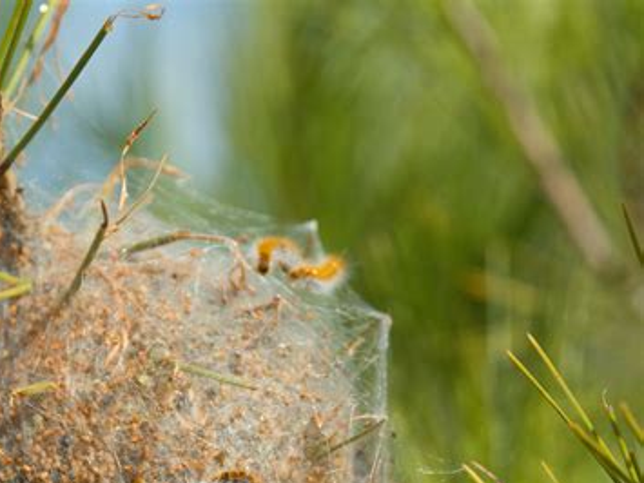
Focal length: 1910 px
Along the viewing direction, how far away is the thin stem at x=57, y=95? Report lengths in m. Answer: About 0.392 meters.
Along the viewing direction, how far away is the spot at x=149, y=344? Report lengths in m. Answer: About 0.438 meters.
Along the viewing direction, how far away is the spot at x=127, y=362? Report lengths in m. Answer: About 0.434 meters.
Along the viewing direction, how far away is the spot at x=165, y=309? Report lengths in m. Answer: About 0.451 meters.
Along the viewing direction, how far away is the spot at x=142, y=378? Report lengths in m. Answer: About 0.430 meters.
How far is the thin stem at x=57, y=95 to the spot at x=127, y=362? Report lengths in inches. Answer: About 2.7 inches.
